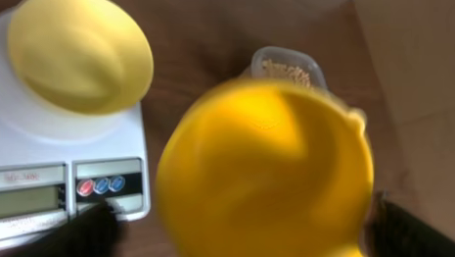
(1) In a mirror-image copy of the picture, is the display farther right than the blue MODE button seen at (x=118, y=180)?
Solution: yes
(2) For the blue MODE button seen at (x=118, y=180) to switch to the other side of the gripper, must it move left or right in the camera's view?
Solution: right
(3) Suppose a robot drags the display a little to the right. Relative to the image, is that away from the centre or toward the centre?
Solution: toward the centre
